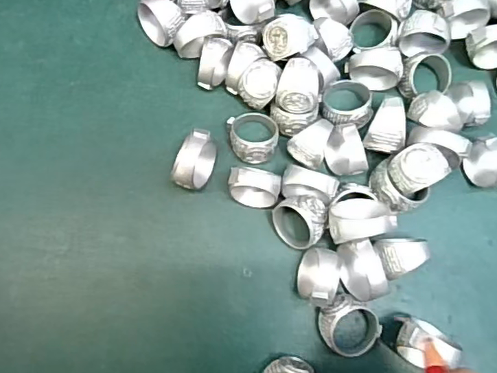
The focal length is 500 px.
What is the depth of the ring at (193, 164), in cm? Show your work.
Endpoints: (206, 131), (184, 189)
Actual size ≈ 3.1 cm
Size in pixels = √((206 − 184)² + (189 − 131)²) = 62 px
Depth = focal length × actual size / size in pixels = 500 × 3.1 / 62 = 25.0 cm
